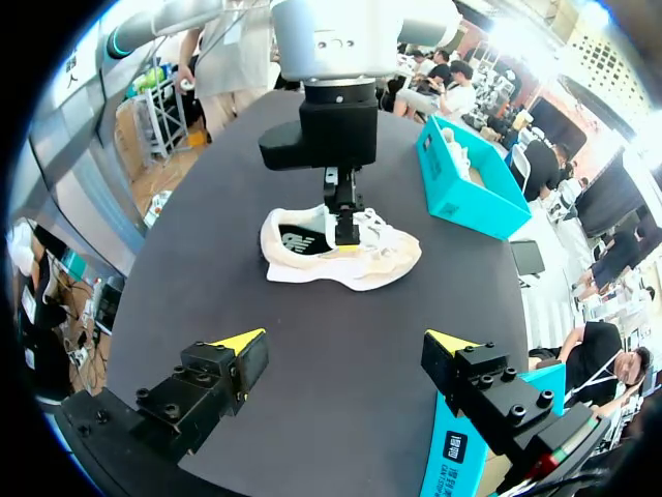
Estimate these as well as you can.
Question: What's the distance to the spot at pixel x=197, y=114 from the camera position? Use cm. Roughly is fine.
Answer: 170 cm.

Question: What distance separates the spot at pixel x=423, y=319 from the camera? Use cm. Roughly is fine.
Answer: 39 cm.

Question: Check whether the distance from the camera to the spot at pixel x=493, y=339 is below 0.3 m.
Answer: No.

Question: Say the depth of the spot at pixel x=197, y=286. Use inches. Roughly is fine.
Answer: 12 in.

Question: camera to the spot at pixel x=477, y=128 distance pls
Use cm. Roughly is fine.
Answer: 341 cm.

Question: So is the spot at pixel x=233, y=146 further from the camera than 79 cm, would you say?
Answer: No.

